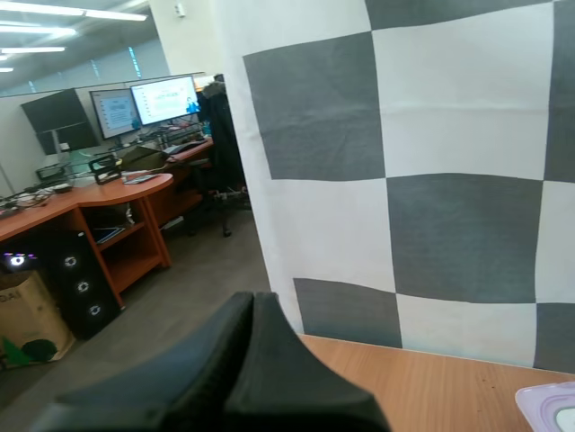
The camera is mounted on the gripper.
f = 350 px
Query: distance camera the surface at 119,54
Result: Depth: 4.290 metres.
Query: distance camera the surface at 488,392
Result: Depth: 0.397 metres.
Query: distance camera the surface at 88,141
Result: Depth: 2.348 metres.
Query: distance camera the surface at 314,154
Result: Depth: 0.425 metres.
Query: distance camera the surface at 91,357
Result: Depth: 1.708 metres.
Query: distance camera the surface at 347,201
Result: Depth: 0.432 metres.
